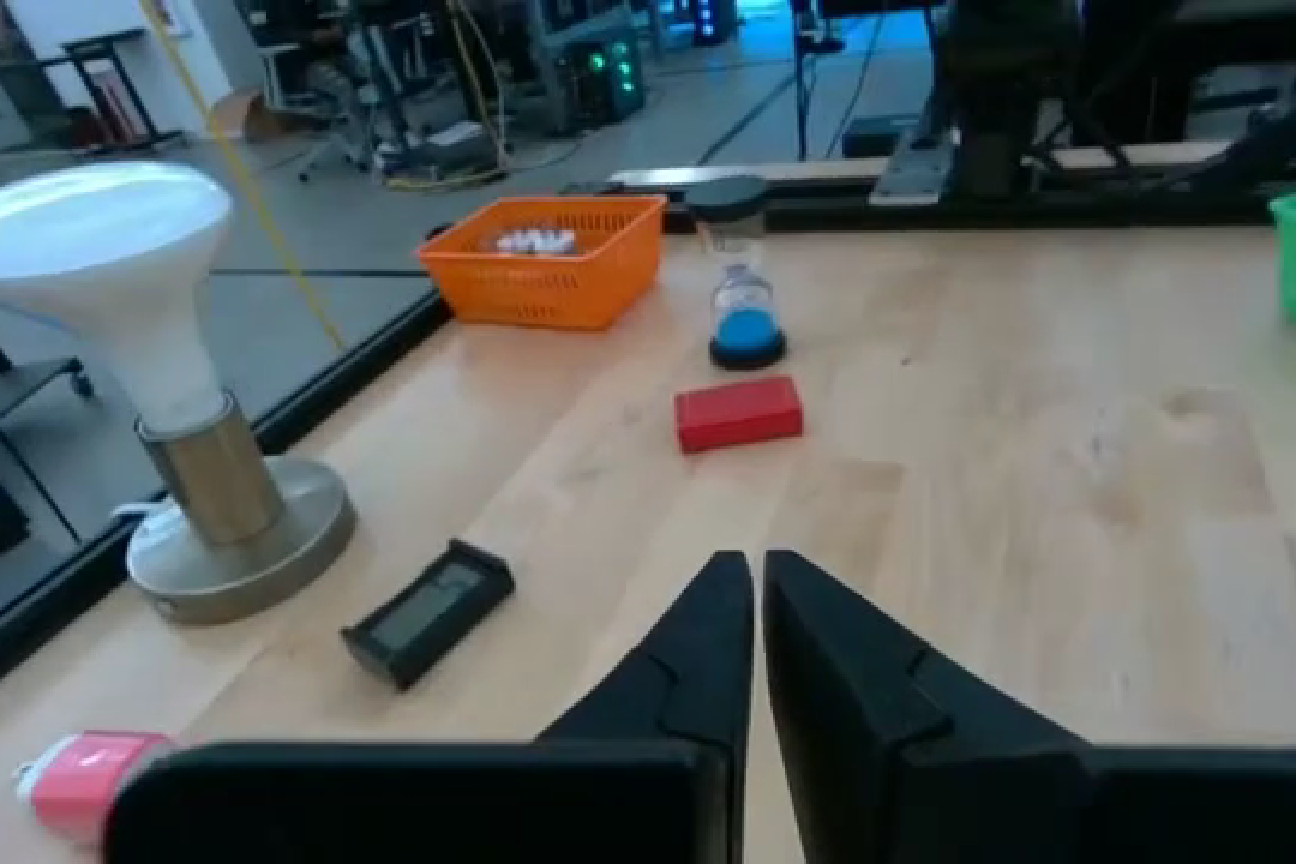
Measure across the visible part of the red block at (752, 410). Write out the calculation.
True size ≈ 6.0 cm
Edge pixels: (678, 423), (799, 403)
Apparent size = √((799 - 678)² + (423 - 403)²) = 123 px
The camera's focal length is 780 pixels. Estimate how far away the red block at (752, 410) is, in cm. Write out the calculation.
Distance = focal length · true size / apparent size = 780 · 6.0 / 123 = 38.0 cm
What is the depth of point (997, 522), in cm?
31.3
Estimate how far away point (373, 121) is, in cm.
429.7
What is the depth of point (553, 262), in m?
0.492
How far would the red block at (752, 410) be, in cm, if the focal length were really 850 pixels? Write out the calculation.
Distance = focal length · true size / apparent size = 850 · 6.0 / 123 = 41.5 cm
